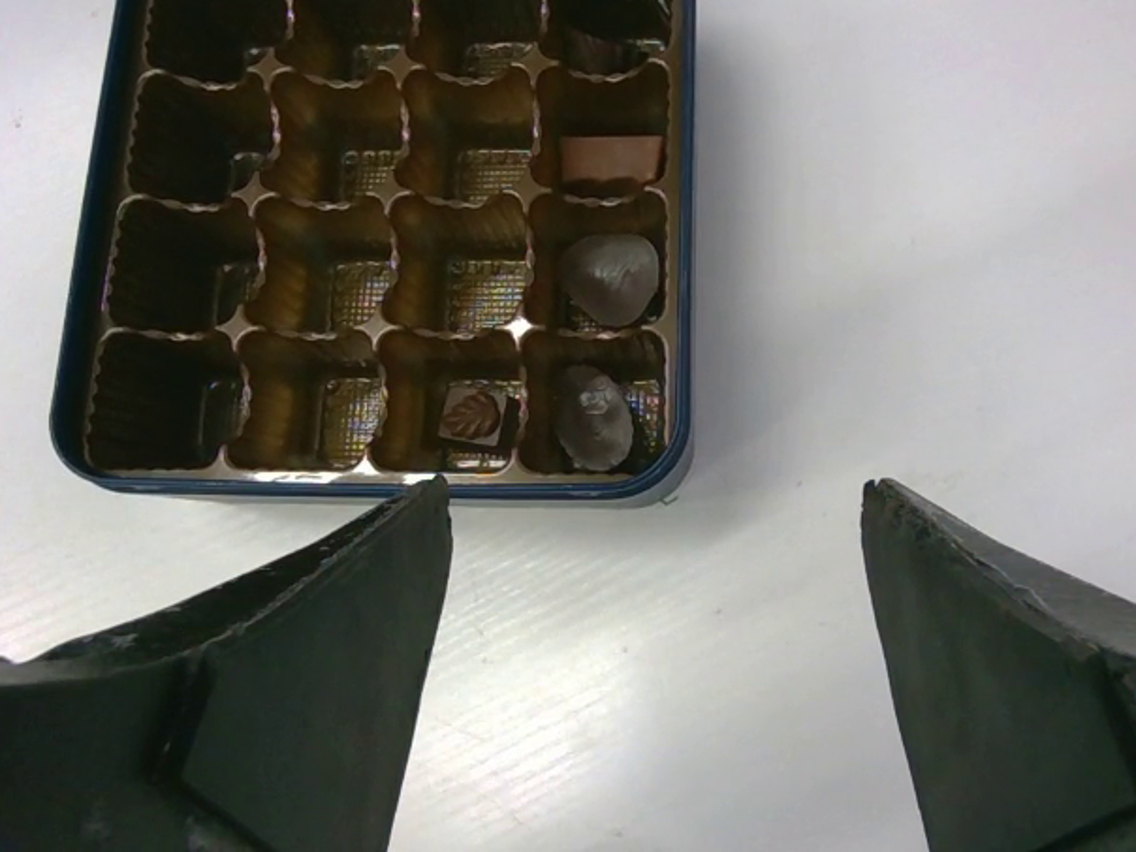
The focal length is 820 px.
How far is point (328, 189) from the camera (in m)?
0.289
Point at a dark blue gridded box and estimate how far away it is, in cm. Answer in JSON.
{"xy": [397, 117], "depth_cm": 28.0}
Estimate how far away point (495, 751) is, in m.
0.262
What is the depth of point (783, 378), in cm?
28.0
